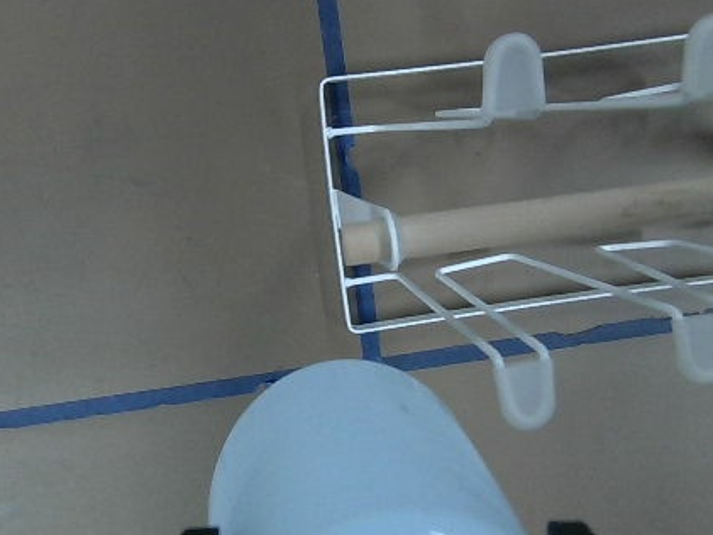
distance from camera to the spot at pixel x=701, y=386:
17.9 in
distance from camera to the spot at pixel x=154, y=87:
15.8 in
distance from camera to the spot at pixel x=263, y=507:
6.1 in
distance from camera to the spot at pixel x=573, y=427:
17.7 in
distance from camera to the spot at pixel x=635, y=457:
18.0 in
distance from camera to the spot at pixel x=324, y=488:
5.8 in
